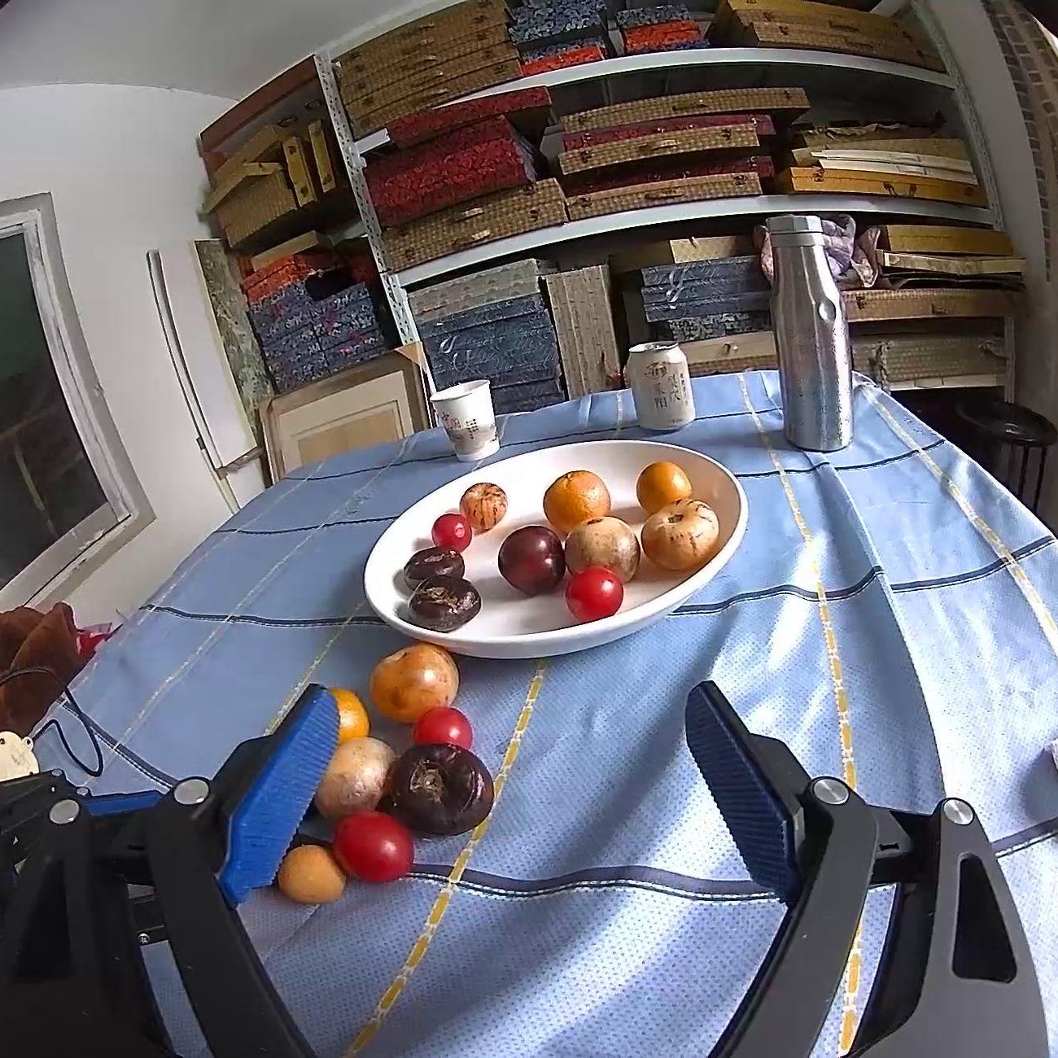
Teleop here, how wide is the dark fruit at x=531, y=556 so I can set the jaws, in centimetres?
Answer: 3.9 centimetres
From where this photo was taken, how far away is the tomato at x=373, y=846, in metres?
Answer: 0.164 metres
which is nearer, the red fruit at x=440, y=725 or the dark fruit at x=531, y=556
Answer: The red fruit
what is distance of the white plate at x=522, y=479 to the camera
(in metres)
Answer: 0.434 metres
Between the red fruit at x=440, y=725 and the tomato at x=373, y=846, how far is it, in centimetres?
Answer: 6.7 centimetres
